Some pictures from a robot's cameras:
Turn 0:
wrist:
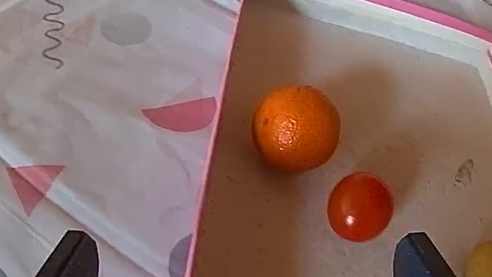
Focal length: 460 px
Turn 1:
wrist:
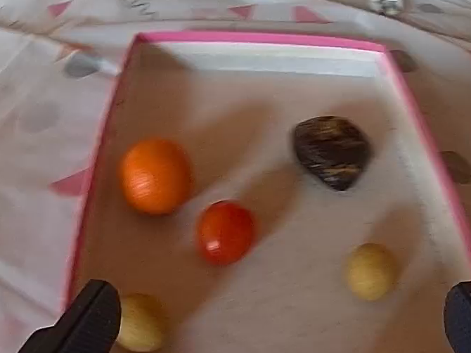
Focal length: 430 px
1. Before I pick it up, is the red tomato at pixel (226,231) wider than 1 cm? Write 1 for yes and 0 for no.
1
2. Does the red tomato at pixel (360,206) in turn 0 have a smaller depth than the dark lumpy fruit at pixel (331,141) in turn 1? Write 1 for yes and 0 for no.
1
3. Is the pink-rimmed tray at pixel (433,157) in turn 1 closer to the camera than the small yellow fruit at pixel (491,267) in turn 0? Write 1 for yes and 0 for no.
0
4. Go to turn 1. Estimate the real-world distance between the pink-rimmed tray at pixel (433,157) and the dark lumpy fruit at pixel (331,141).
6.1 cm.
